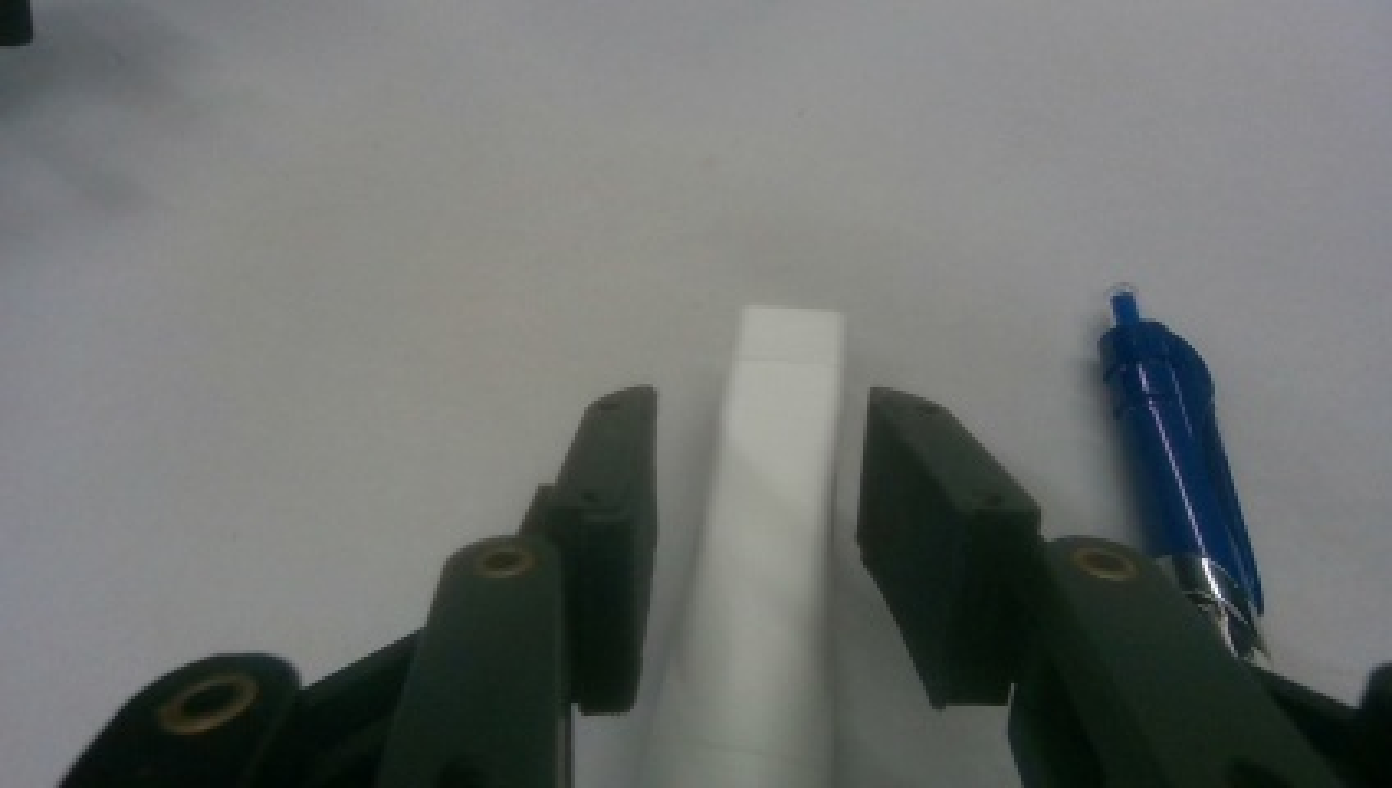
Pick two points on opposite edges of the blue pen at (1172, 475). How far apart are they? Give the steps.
Real size ≈ 1.5 cm
Endpoints: (1133, 485), (1226, 462)
Size in the image = √((1226 − 1133)² + (485 − 462)²) = 96 px
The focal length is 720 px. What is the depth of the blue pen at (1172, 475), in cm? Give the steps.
Depth = focal length × real size / size in the image = 720 × 1.5 / 96 = 11.2 cm
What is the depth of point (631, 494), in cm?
7.5
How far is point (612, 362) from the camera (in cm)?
14.9
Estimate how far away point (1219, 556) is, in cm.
10.5
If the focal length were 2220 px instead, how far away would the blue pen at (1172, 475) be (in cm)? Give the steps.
Depth = focal length × real size / size in the image = 2220 × 1.5 / 96 = 34.7 cm
